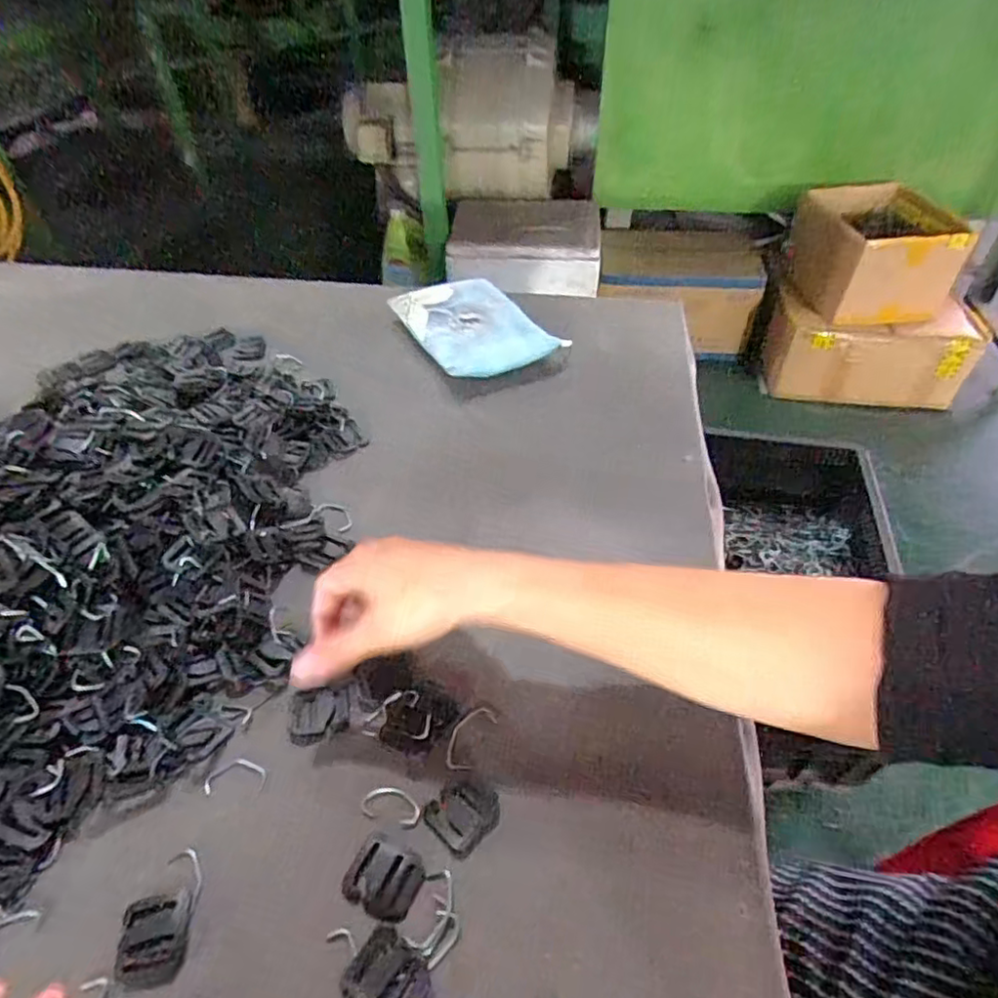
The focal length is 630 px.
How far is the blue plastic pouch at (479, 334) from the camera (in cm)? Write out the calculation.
Endpoints: (388, 300), (570, 346)
Actual size ≈ 19.2 cm
Apparent size = √((570 - 388)² + (346 - 300)²) = 188 px
Depth = focal length · actual size / apparent size = 630 · 19.2 / 188 = 64.3 cm
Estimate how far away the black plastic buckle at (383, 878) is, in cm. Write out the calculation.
Endpoints: (404, 845), (366, 914)
Actual size ≈ 3.9 cm
Apparent size = √((404 - 366)² + (914 - 845)²) = 79 px
Depth = focal length · actual size / apparent size = 630 · 3.9 / 79 = 31.1 cm
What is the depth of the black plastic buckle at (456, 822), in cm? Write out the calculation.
Endpoints: (489, 784), (437, 838)
Actual size ≈ 4.0 cm
Apparent size = √((489 - 437)² + (838 - 784)²) = 75 px
Depth = focal length · actual size / apparent size = 630 · 4.0 / 75 = 33.6 cm
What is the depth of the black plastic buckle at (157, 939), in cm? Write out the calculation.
Endpoints: (160, 894), (145, 989)
Actual size ≈ 4.6 cm
Apparent size = √((160 - 145)² + (989 - 894)²) = 96 px
Depth = focal length · actual size / apparent size = 630 · 4.6 / 96 = 30.2 cm
